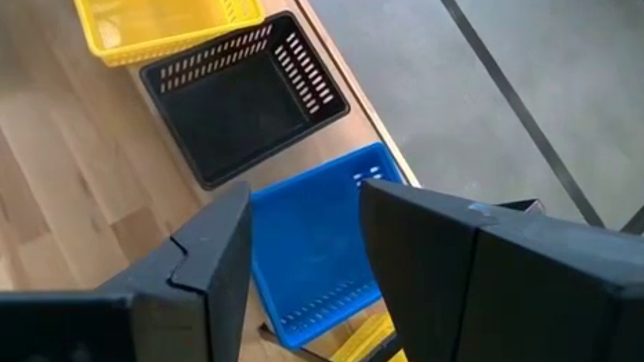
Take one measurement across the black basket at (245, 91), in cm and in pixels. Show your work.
Physical size ~ 15.9 cm
Edge pixels: (172, 131), (314, 52)
Size in pixels = sqrt((314 - 172)**2 + (131 - 52)**2) = 162 px
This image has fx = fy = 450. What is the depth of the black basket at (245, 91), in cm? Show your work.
Distance from the camera = focal length * physical size / size in pixels = 450 * 15.9 / 162 = 44.2 cm
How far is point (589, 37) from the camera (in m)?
2.159
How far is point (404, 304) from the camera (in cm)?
8.2
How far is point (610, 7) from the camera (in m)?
2.305
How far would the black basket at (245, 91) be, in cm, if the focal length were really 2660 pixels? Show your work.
Distance from the camera = focal length * physical size / size in pixels = 2660 * 15.9 / 162 = 261.1 cm
